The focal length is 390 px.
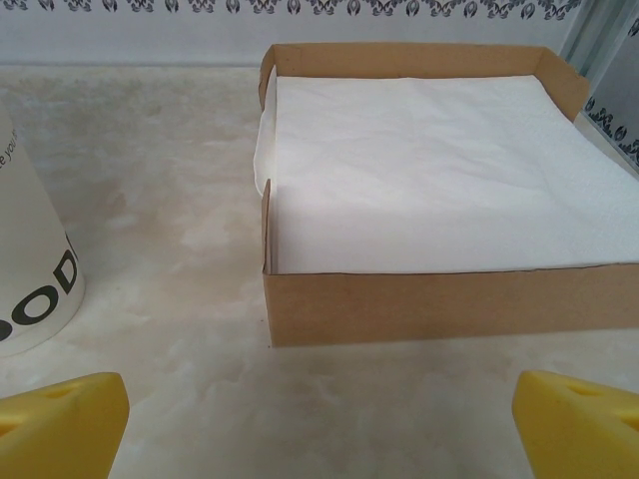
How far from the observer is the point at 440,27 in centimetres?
40.4

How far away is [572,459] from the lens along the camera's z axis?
0.074 metres

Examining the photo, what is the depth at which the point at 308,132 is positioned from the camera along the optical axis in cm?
22.8

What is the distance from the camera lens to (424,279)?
0.500 feet

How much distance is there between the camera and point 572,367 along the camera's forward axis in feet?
0.596

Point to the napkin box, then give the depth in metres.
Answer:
[420,299], 0.164 metres

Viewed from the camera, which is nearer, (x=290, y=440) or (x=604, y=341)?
(x=290, y=440)

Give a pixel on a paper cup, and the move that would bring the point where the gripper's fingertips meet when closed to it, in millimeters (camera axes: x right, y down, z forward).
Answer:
[30, 269], offset (-118, -25, 65)

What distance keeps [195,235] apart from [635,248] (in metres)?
0.221

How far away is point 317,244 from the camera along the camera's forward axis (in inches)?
6.54

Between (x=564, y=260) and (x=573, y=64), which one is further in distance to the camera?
(x=573, y=64)

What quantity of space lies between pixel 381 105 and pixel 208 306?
167mm

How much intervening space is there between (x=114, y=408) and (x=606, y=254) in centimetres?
19.0

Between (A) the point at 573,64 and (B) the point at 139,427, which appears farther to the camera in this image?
(A) the point at 573,64

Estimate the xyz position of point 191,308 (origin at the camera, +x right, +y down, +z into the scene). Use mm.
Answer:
(-65, 33, 198)

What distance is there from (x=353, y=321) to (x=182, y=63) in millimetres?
370

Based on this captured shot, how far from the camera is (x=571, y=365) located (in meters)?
0.182

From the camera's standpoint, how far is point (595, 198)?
19.6 cm

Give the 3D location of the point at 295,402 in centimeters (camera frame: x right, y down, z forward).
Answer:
(-1.1, 6.8, 16.8)
